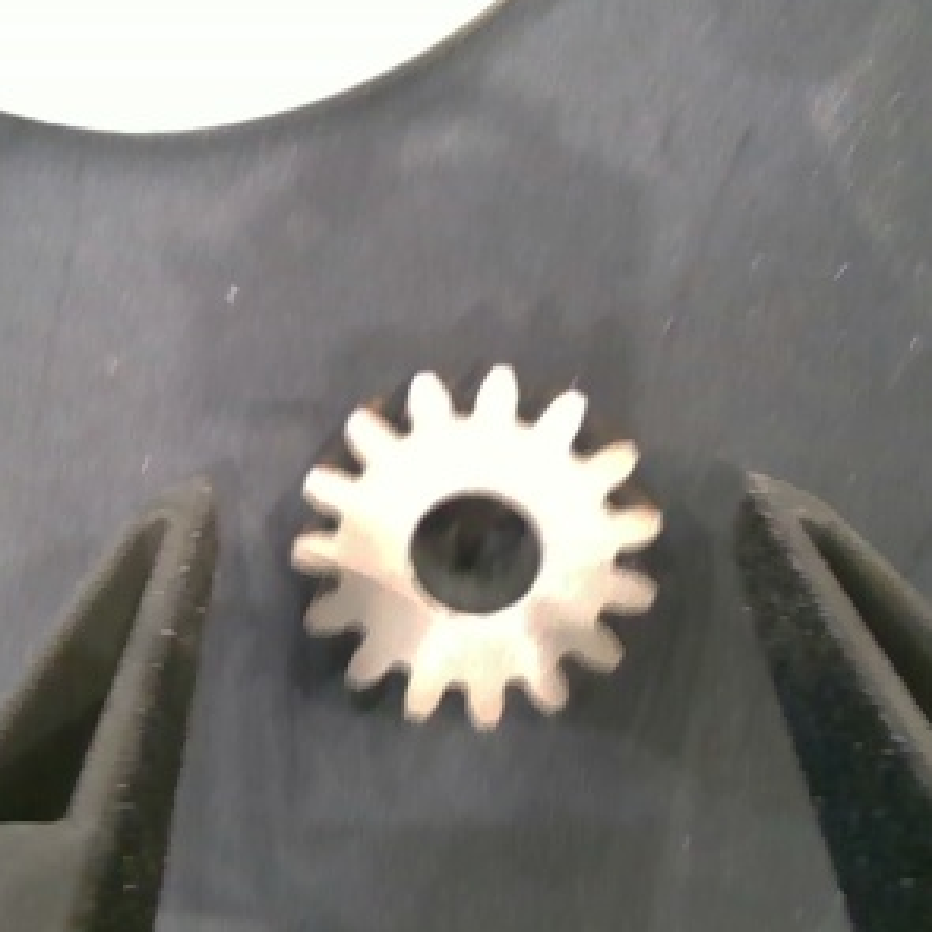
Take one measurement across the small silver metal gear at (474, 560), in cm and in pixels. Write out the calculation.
Real span ≈ 3.9 cm
Endpoints: (457, 687), (501, 364)
Apparent span = sqrt((501 - 457)^2 + (687 - 364)^2) = 326 px
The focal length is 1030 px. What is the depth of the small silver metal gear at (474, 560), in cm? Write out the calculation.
Distance = focal length * real span / apparent span = 1030 * 3.9 / 326 = 12.3 cm
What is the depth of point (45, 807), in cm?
8.5
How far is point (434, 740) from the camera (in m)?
0.149
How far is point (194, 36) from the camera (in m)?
0.124
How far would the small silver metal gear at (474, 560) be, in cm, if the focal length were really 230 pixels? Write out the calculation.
Distance = focal length * real span / apparent span = 230 * 3.9 / 326 = 2.8 cm
